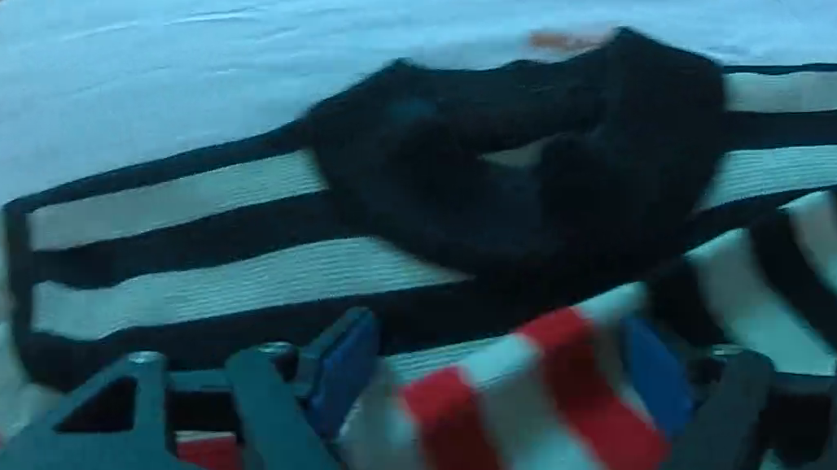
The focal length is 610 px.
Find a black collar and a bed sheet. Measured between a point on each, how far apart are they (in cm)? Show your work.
Black collar: at (626, 115), depth: about 21.1 cm
Bed sheet: at (196, 38), depth: about 26.2 cm
Difference across the image: about 19.7 cm
Depth difference = 26.2 - 21.1 = 5.1 cm
Straight-line distance = sqrt(difference across the image^2 + depth difference^2) = sqrt(19.7^2 + 5.1^2) = 20.3 cm
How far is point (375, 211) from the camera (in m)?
0.18
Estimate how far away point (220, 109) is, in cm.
22.4
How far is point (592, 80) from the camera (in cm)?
22.9
